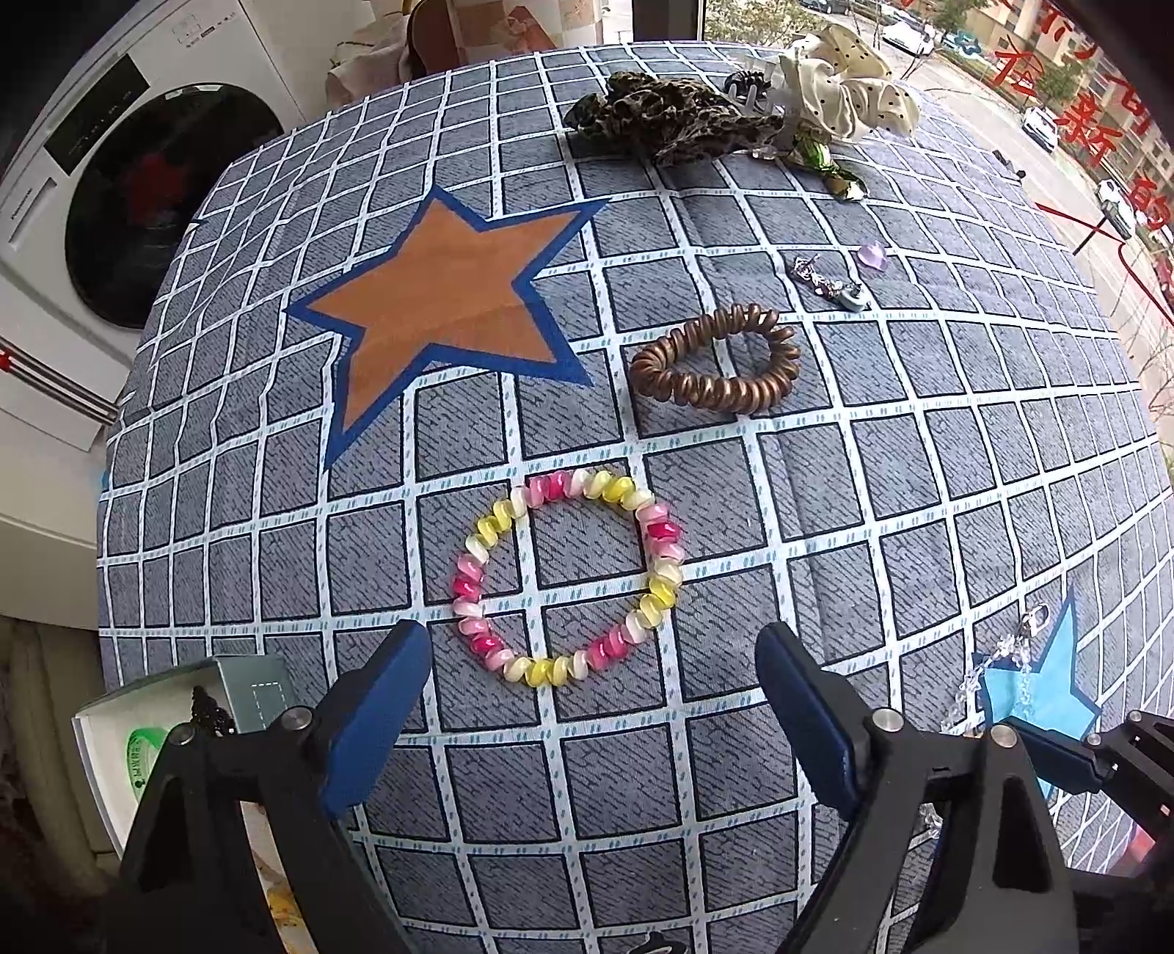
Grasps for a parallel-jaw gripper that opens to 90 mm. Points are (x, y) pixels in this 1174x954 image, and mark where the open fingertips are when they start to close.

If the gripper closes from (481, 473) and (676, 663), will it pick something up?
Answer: Yes

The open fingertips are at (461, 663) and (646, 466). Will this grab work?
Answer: Yes

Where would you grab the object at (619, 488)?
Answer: [[489, 695], [635, 457]]

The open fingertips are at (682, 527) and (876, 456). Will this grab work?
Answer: No

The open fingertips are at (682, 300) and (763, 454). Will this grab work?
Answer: Yes

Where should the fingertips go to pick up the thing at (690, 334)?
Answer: [[686, 306], [751, 448]]

